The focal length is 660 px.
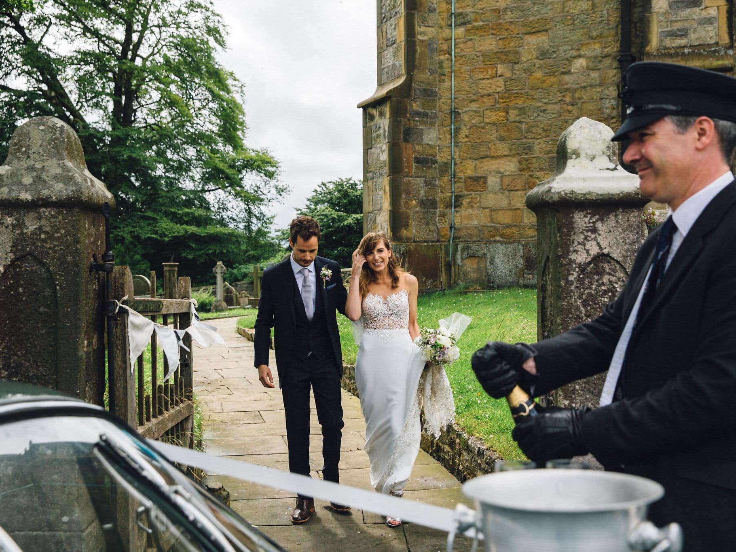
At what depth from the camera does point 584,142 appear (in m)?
3.99

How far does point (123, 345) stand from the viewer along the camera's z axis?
4155 mm

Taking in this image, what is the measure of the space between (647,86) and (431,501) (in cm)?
379

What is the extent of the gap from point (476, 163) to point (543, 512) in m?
11.8

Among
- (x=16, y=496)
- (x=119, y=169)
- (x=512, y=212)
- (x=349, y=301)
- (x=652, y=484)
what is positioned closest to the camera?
(x=652, y=484)

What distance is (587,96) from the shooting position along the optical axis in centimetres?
1193

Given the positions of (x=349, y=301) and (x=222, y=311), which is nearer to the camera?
(x=349, y=301)

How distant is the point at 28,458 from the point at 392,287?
156 inches

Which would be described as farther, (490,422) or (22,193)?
(490,422)

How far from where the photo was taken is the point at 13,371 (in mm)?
3556

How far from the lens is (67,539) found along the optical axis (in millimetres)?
1734

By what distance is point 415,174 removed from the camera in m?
12.4

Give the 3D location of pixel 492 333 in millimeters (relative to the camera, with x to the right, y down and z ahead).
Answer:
(1534, 704, 8188)

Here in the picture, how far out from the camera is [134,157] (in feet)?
77.7

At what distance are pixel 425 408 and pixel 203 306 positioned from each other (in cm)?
2359

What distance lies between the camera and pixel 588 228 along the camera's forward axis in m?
3.81

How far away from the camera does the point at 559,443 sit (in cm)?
157

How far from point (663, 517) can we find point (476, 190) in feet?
36.6

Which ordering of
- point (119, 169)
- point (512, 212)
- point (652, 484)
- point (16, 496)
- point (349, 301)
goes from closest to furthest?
1. point (652, 484)
2. point (16, 496)
3. point (349, 301)
4. point (512, 212)
5. point (119, 169)

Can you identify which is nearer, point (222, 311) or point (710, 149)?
point (710, 149)

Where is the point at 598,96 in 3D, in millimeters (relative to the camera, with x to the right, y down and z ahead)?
(4095, -3195, 11844)

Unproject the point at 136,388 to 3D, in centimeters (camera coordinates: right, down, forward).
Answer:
(-228, 111, 645)

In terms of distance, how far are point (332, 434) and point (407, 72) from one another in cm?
894
